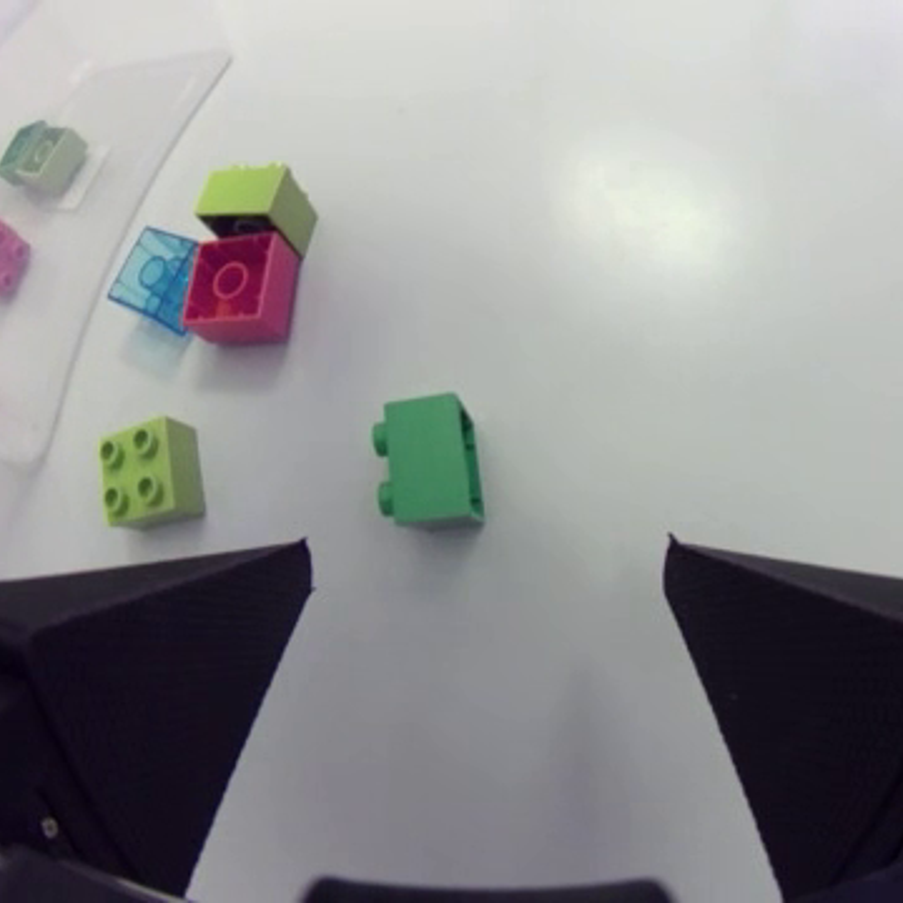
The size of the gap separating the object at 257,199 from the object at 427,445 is 77 millimeters.
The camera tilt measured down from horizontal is 76 deg.
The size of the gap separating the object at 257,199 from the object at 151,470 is 65 millimeters.
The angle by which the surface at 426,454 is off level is 0 deg.
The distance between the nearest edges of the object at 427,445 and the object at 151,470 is 70 millimeters.
